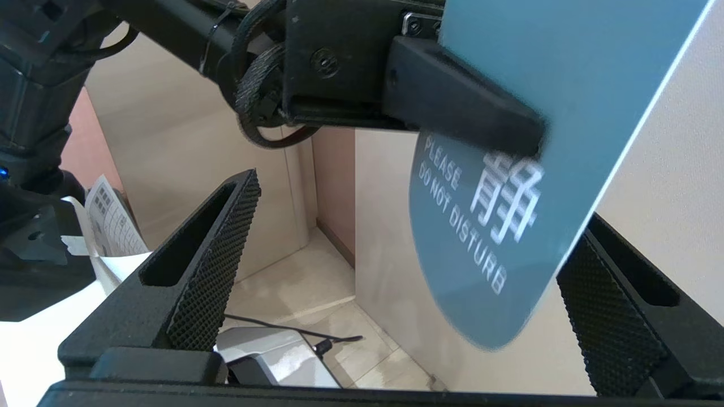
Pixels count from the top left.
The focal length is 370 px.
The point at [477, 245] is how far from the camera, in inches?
4.6 inches.

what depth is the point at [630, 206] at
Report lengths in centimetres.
35.9 centimetres.

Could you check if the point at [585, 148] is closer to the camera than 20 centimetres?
Yes.

